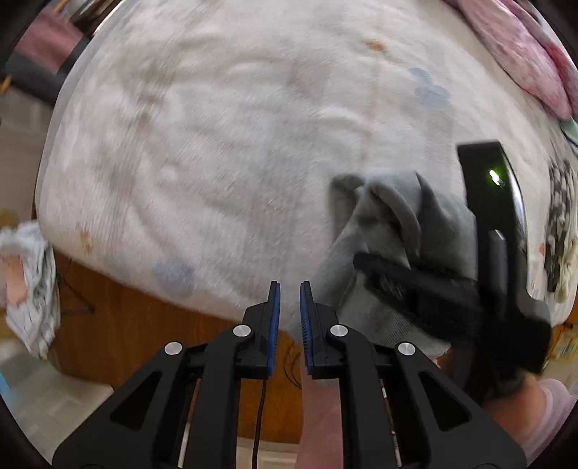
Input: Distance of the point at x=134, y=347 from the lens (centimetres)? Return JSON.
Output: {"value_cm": 85.9}
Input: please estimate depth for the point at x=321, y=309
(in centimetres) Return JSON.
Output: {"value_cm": 9.7}
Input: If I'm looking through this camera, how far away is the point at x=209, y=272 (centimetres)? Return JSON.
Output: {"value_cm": 23.7}
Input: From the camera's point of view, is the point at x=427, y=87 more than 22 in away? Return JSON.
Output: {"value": false}
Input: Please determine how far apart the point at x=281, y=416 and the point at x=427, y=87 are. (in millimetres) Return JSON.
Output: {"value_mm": 1406}
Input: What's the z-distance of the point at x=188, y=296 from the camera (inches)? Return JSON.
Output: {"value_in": 9.4}
